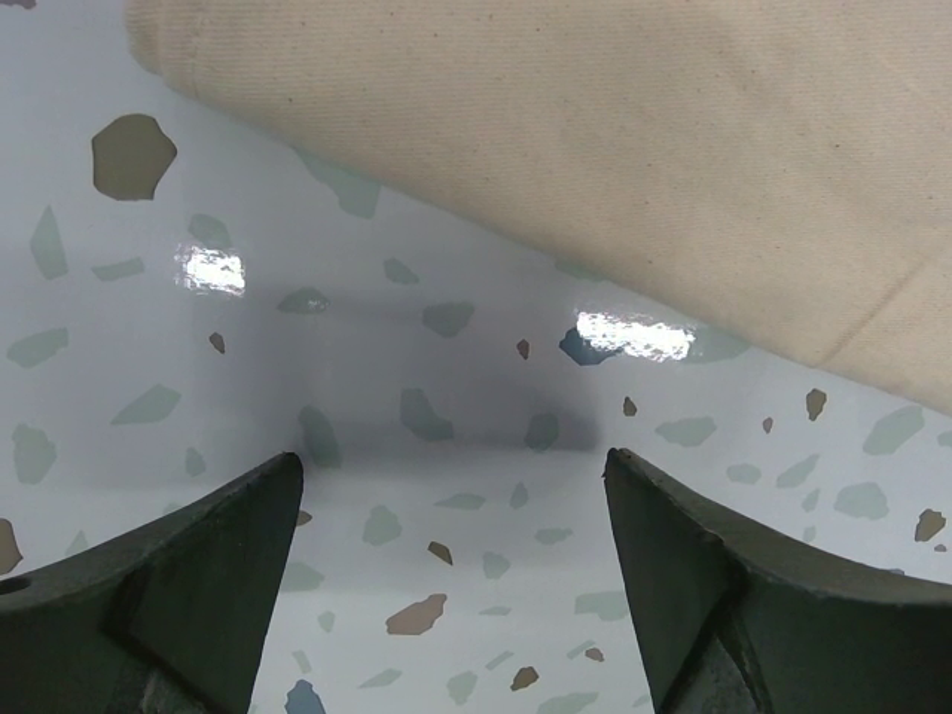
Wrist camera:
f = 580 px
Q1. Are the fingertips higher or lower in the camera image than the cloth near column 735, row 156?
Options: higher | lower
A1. lower

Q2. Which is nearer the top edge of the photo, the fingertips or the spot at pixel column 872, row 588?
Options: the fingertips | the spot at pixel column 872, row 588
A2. the fingertips

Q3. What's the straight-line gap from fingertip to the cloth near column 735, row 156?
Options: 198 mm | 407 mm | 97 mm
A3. 97 mm

